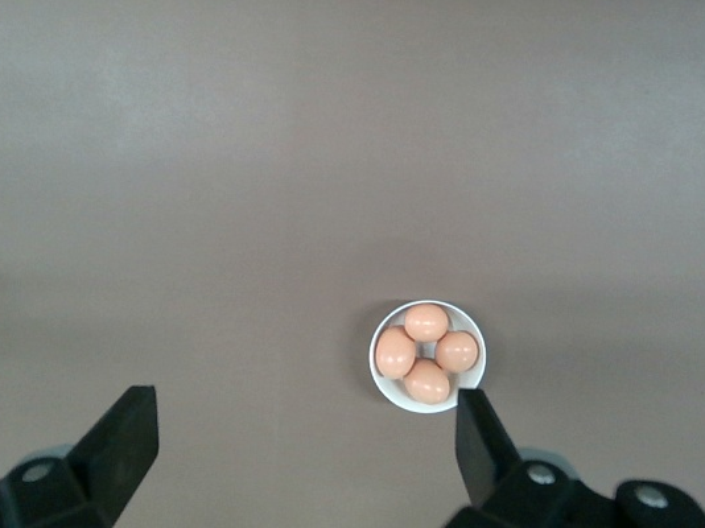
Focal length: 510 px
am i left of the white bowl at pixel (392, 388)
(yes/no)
yes
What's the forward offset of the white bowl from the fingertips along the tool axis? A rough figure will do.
35 centimetres
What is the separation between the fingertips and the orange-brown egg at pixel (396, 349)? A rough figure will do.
37 centimetres
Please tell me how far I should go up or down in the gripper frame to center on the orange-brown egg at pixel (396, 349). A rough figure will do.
12 centimetres down
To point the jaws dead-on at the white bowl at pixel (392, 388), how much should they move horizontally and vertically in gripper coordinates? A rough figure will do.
6 centimetres right, then 16 centimetres down
